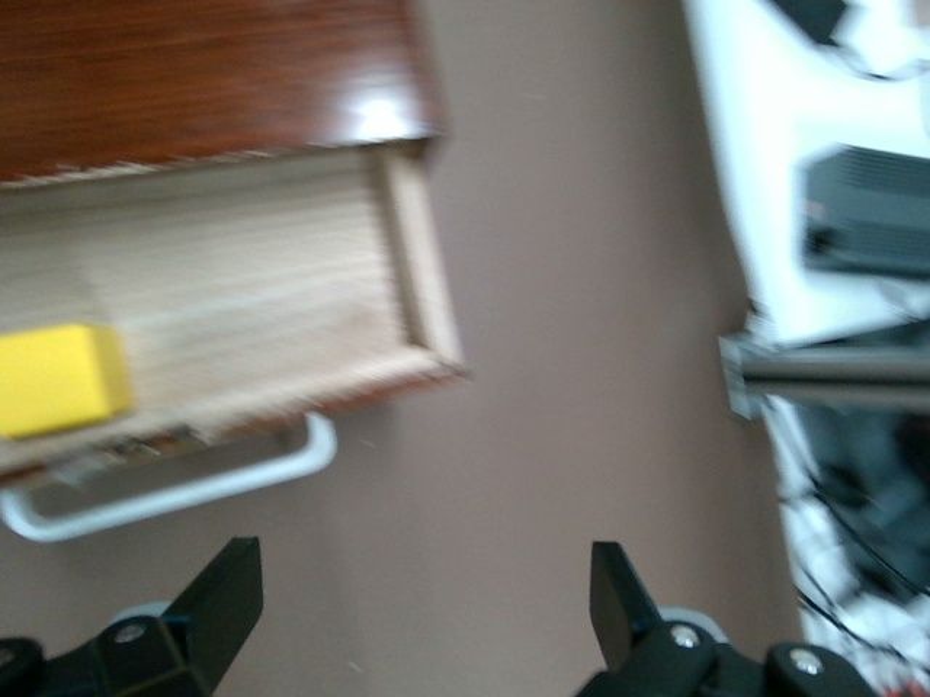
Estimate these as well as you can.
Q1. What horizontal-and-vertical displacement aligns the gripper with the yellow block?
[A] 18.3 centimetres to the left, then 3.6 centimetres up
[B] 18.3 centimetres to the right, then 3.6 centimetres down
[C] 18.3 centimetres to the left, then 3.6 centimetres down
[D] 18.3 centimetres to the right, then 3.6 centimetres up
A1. [A]

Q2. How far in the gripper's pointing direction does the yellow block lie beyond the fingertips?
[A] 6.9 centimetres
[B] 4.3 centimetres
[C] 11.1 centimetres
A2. [C]

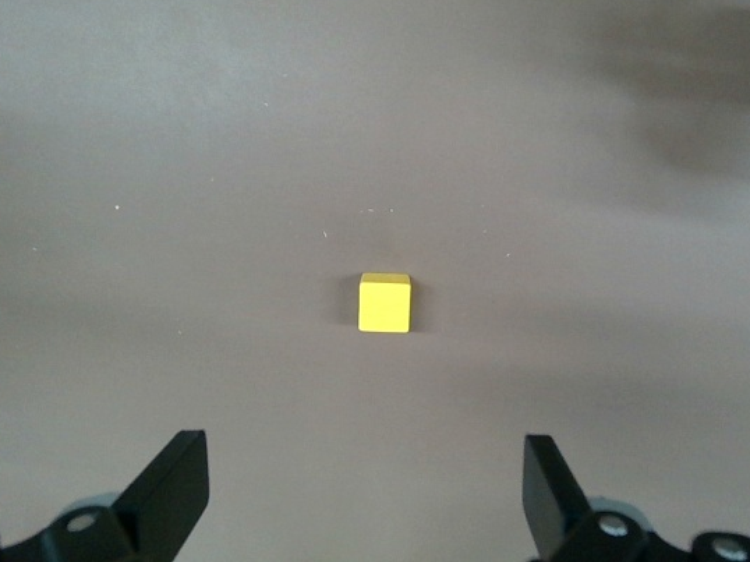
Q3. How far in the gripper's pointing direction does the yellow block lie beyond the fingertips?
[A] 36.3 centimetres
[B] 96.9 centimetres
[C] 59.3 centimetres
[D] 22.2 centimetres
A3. [A]

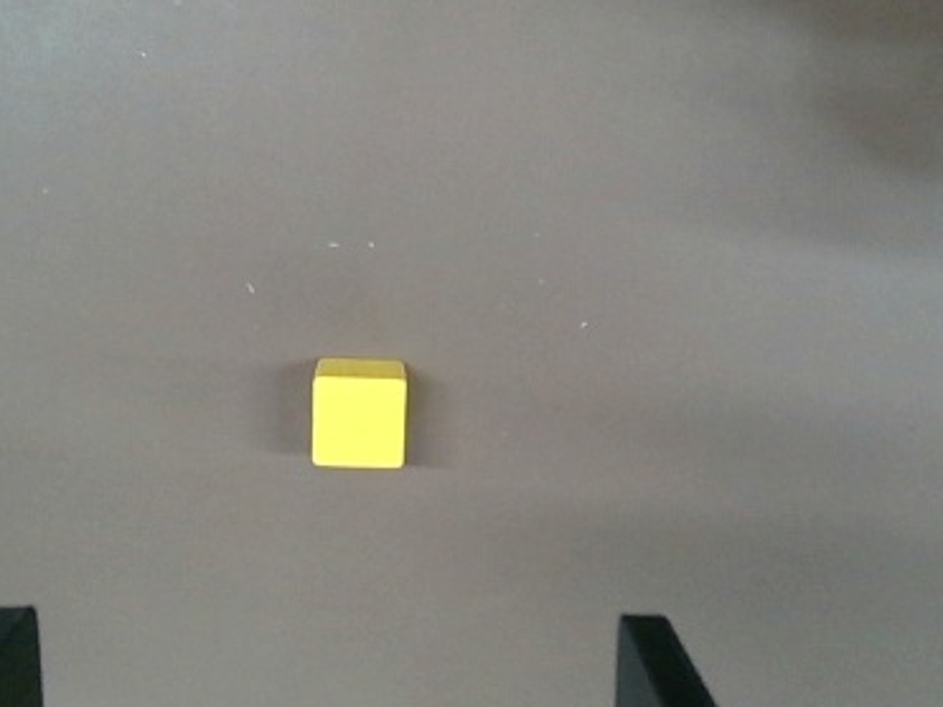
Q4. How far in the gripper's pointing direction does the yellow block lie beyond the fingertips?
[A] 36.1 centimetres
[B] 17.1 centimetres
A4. [A]

